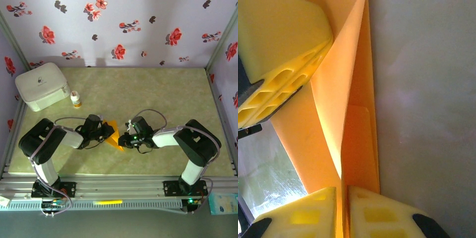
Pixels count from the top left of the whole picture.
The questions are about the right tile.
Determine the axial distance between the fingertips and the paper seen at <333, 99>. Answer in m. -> Estimated 0.016m.
